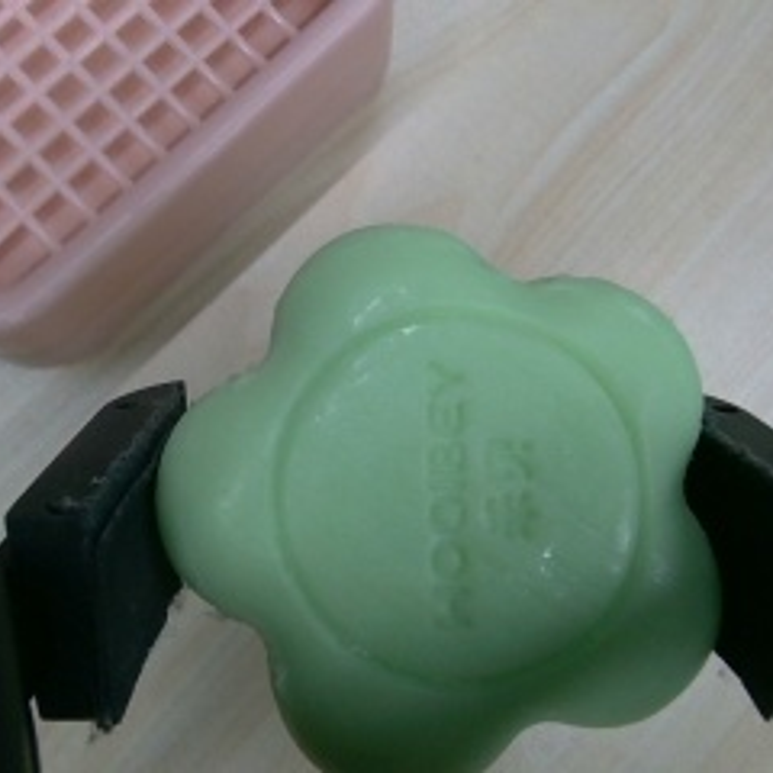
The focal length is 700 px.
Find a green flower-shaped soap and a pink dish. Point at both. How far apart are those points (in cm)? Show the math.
Green flower-shaped soap: pixel (439, 504), depth: about 7.2 cm
Pink dish: pixel (49, 152), depth: about 15.3 cm
Offset in the image plane: about 9.9 cm
Depth offset = 15.3 - 7.2 = 8.1 cm
Straight-line distance = sqrt(offset in the image plane^2 + depth offset^2) = sqrt(9.9^2 + 8.1^2) = 12.8 cm
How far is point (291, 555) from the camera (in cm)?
7.2
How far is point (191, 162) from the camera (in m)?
0.13
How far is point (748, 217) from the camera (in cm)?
17.1
